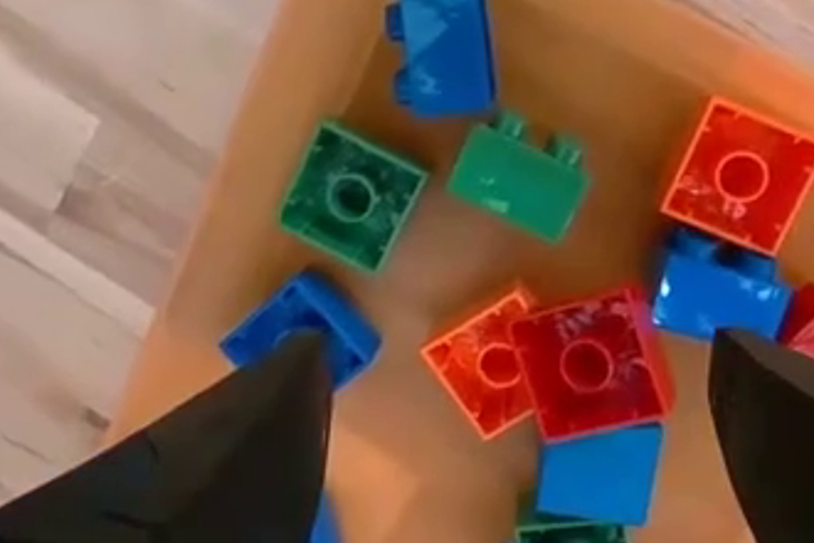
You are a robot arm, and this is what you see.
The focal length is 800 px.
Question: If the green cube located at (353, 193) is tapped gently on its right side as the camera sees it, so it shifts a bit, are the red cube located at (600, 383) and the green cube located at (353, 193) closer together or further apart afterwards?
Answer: Further apart

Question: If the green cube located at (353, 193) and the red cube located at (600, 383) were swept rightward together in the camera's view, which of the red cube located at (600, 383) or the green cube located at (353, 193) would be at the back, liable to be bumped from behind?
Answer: The green cube

